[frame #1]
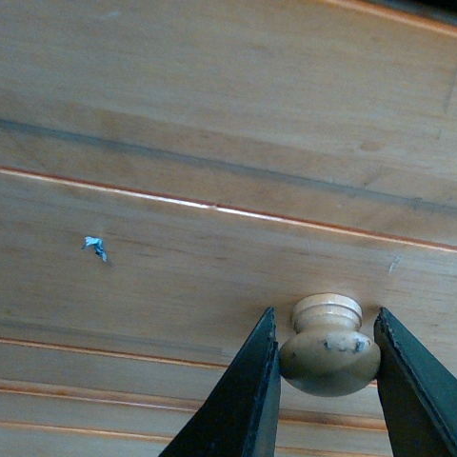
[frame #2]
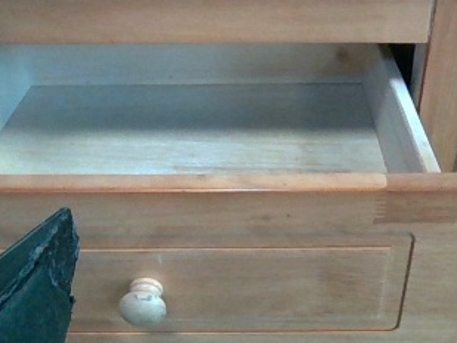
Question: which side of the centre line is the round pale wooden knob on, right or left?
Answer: left

